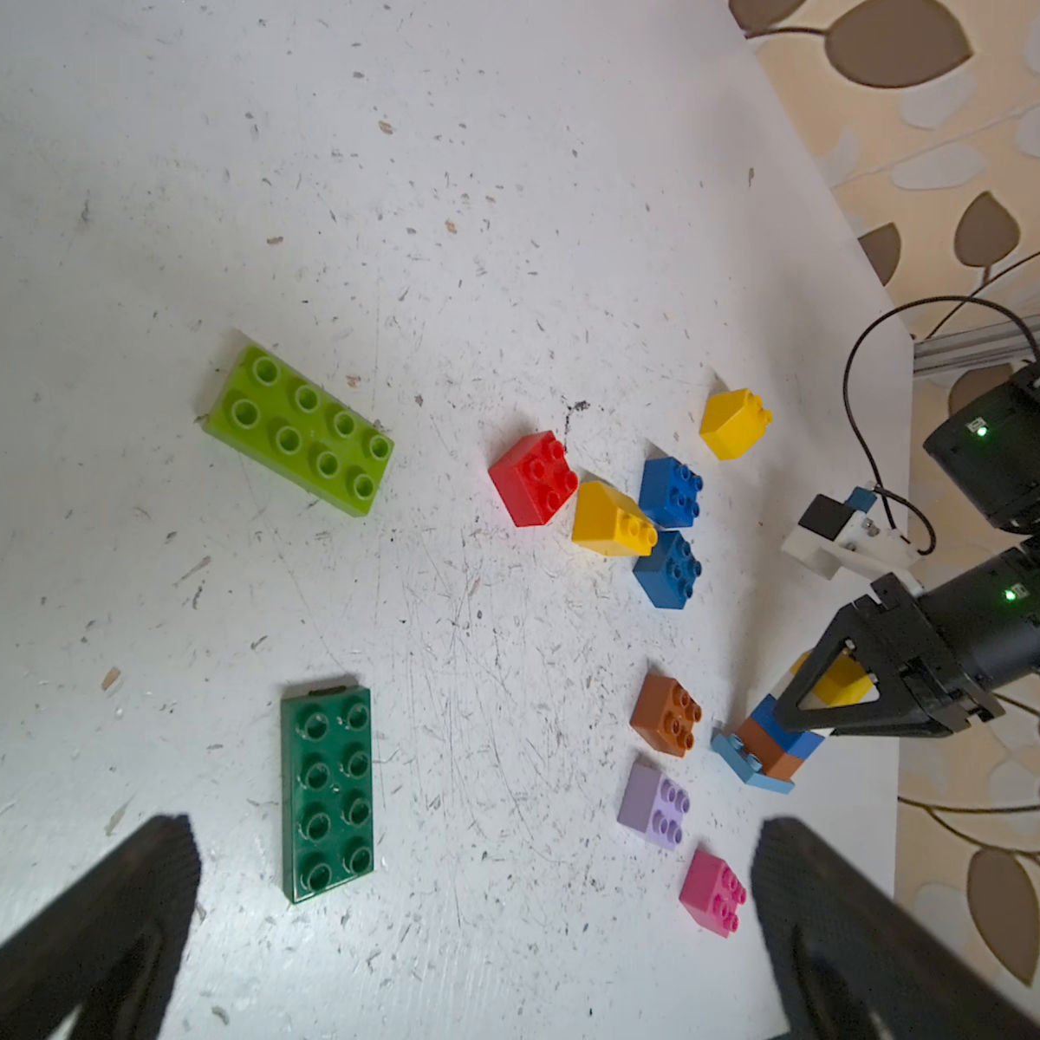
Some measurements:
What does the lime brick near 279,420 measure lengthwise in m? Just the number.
0.062
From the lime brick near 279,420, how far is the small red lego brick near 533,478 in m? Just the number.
0.115
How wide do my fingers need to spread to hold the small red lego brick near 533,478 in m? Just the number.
0.036
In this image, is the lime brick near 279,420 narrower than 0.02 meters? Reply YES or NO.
NO
